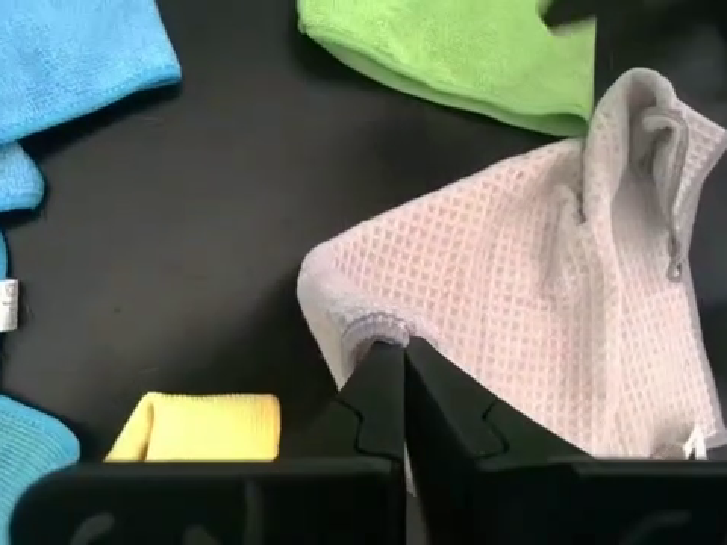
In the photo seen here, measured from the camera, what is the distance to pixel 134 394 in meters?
0.218

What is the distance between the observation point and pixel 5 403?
18.9 cm

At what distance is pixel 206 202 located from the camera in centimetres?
24.2

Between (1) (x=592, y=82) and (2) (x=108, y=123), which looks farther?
(1) (x=592, y=82)

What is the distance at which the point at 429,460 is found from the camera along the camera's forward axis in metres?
0.080

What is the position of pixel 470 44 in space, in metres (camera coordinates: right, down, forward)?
(0.066, -0.141, 0.305)

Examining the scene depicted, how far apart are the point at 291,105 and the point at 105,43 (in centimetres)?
9.2

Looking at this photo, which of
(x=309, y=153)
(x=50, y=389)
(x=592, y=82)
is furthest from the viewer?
(x=592, y=82)

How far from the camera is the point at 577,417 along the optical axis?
0.884 feet

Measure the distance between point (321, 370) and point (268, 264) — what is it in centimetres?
6.0

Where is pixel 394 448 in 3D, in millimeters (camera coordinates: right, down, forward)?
(4, 22, 61)

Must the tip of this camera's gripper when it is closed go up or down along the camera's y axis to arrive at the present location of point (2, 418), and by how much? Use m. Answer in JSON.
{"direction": "down", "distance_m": 0.037}

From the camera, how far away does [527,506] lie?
0.046 m

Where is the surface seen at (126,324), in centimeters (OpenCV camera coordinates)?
(-10.9, 2.4, 22.2)

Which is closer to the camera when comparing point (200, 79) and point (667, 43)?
point (200, 79)

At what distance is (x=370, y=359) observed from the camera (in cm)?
9.1

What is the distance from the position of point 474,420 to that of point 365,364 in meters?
0.026

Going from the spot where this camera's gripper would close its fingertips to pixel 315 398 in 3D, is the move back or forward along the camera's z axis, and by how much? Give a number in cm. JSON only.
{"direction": "forward", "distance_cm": 13.5}

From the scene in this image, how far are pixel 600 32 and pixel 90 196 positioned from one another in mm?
351

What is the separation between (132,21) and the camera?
22.8 centimetres

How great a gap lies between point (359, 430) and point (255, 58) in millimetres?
247

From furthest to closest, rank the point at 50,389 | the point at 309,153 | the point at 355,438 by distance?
the point at 309,153, the point at 50,389, the point at 355,438

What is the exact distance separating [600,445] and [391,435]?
0.252 m

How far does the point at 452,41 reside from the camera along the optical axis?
30.0cm

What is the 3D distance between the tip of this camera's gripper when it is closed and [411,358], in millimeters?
17

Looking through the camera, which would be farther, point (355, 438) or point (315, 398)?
point (315, 398)

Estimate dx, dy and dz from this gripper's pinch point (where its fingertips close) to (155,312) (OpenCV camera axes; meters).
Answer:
(-0.106, -0.001, 0.117)
